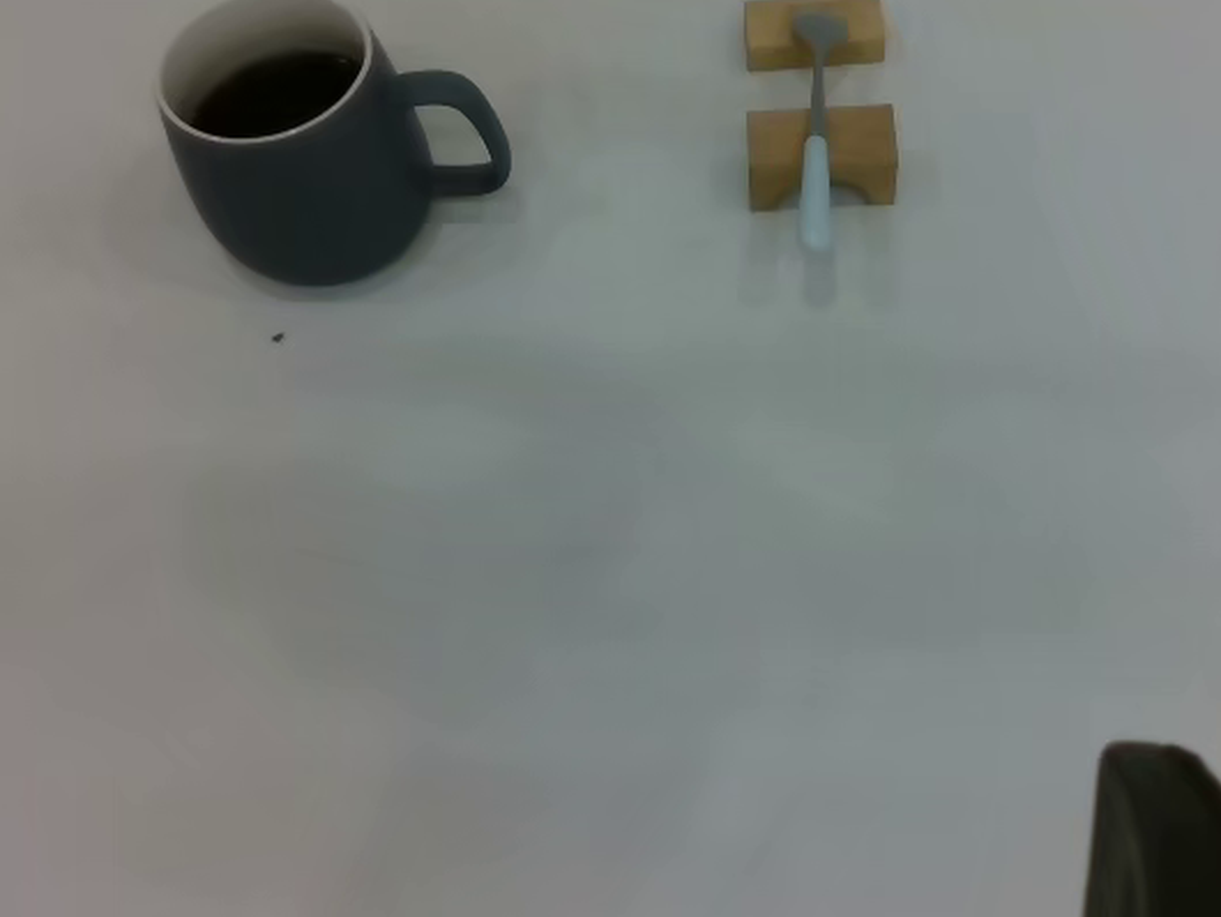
[request] Is the grey cup small enough across to fit a 6 cm opening?
(A) No (B) Yes
[reply] A
[request] What distance separates the grey cup from the camera?
(A) 50.6 cm (B) 10.7 cm (C) 110.1 cm (D) 23.3 cm
[reply] A
[request] How far back from the lens is the blue spoon?
(A) 56.9 cm (B) 98.5 cm
[reply] A
